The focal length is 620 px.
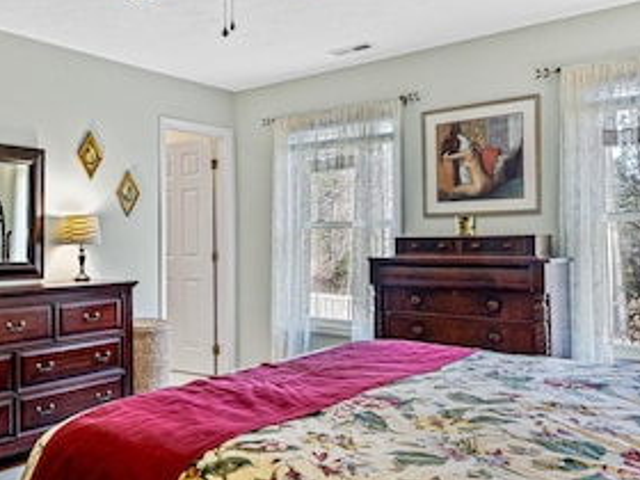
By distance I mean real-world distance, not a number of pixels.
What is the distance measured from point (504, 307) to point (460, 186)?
3.25 feet

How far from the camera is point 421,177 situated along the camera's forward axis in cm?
466

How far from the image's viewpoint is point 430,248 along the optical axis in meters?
4.32

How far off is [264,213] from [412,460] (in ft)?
13.8

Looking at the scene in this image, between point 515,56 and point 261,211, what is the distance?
7.31ft

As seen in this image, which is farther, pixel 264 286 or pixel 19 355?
pixel 264 286

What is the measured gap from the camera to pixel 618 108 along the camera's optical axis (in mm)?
4065

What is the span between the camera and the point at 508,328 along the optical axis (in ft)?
12.6

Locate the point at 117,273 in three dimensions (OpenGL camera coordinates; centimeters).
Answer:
(-152, -25, -446)

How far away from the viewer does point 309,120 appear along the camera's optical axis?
5103 millimetres

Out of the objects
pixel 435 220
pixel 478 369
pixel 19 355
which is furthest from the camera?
pixel 435 220

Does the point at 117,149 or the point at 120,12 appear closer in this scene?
the point at 120,12

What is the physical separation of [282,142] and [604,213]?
2.33 meters

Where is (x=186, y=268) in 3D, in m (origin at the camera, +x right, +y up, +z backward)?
(-1.28, -0.27, -5.70)

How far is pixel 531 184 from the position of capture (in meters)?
4.31

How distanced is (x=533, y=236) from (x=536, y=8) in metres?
1.33

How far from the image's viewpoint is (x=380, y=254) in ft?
15.5

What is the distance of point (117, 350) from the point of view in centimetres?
380

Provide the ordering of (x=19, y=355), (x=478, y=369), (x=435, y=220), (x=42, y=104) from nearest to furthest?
1. (x=478, y=369)
2. (x=19, y=355)
3. (x=42, y=104)
4. (x=435, y=220)

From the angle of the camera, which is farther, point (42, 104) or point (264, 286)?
point (264, 286)

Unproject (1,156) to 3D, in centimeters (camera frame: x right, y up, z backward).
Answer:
(-199, 53, -356)

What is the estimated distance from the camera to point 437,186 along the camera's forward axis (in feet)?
15.1

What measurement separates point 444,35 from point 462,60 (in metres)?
0.25
